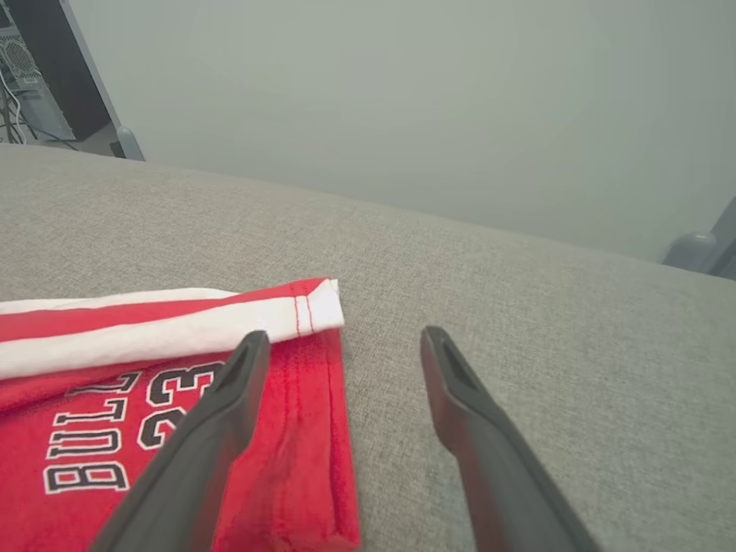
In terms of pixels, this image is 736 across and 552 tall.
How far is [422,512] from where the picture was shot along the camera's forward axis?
115 millimetres

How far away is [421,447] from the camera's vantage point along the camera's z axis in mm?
131

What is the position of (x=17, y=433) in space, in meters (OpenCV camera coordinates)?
(-0.118, 0.053, 0.113)

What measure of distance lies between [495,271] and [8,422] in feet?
0.723

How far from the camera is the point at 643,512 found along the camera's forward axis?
117mm

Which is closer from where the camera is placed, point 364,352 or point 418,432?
point 418,432

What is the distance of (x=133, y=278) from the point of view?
0.203 meters

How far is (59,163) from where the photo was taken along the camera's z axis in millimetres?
346

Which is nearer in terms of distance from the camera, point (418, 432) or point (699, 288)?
point (418, 432)

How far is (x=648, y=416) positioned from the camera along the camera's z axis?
0.143m

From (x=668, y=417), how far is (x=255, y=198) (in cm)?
26.2

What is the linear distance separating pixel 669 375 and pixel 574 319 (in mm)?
42

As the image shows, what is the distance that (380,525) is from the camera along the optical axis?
111mm

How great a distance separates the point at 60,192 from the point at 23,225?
49 mm

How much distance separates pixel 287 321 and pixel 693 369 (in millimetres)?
169

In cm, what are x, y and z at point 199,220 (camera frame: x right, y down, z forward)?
(-11.3, -3.7, 25.1)

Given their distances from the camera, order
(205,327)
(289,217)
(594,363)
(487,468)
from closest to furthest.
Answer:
1. (487,468)
2. (205,327)
3. (594,363)
4. (289,217)

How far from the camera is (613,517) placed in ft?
0.378

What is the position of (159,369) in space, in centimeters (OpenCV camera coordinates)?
(-7.7, 3.5, 13.2)

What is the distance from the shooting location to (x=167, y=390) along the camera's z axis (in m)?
0.127

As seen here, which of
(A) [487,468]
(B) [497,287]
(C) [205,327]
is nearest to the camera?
(A) [487,468]

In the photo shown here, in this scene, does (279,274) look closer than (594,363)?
No

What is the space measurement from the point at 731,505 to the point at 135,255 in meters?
0.291
